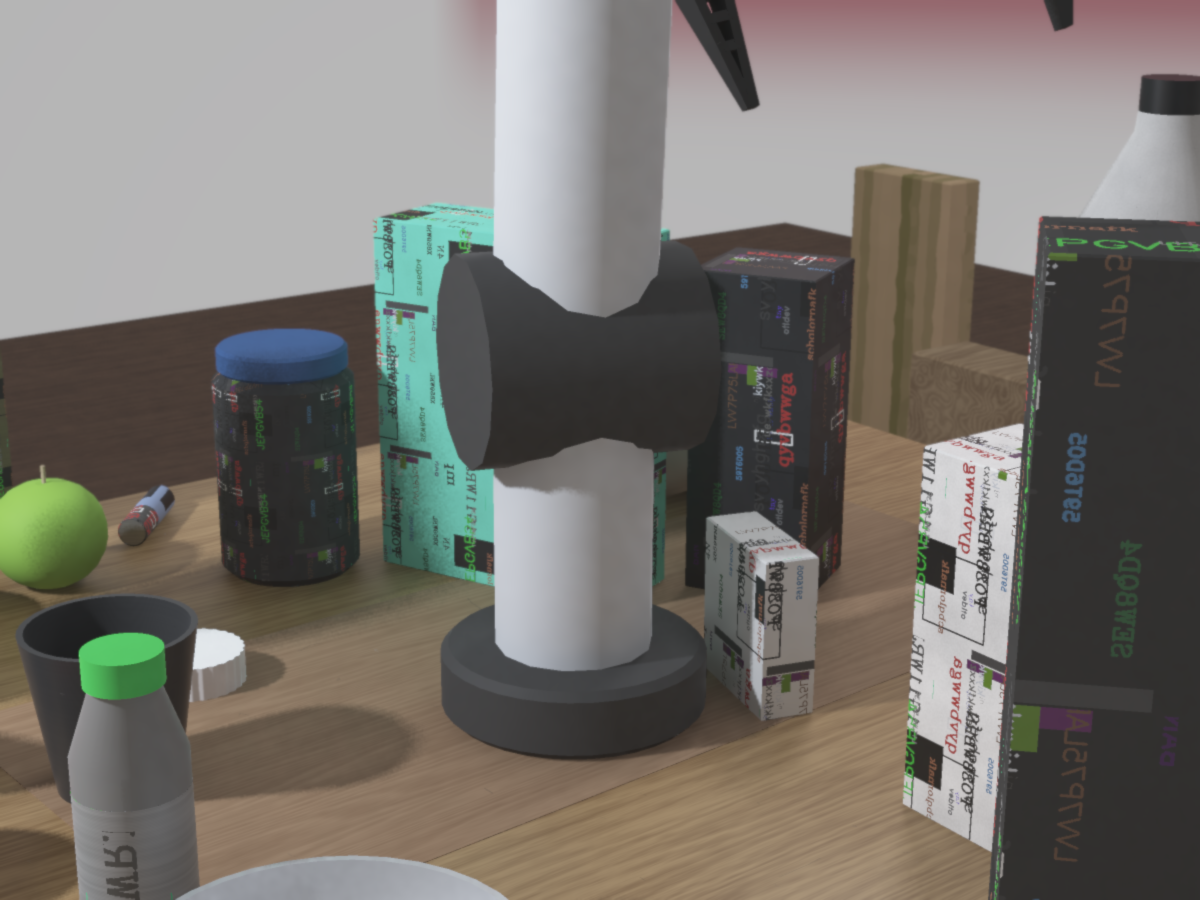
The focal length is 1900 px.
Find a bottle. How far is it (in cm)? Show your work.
Location: (131, 777)
Edges: (69, 772), (191, 763)
Size in the image = sqrt((191 - 69)^2 + (772 - 763)^2) = 122 px
Physical size ≈ 4.3 cm
Distance = focal length * physical size / size in the image = 1900 * 4.3 / 122 = 67.0 cm
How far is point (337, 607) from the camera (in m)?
1.08
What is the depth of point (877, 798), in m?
0.86
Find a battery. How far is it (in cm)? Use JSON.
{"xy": [146, 516], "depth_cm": 117.8}
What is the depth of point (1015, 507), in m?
0.77
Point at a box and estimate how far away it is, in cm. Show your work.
Location: (760, 614)
Edges: (758, 717), (763, 517)
Size in the image = sqrt((763 - 758)^2 + (717 - 517)^2) = 200 px
Physical size ≈ 10.2 cm
Distance = focal length * physical size / size in the image = 1900 * 10.2 / 200 = 96.9 cm
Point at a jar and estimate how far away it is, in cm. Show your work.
Location: (286, 457)
Edges: (279, 329), (294, 586)
Size in the image = sqrt((294 - 279)^2 + (586 - 329)^2) = 257 px
Physical size ≈ 15.2 cm
Distance = focal length * physical size / size in the image = 1900 * 15.2 / 257 = 112.4 cm
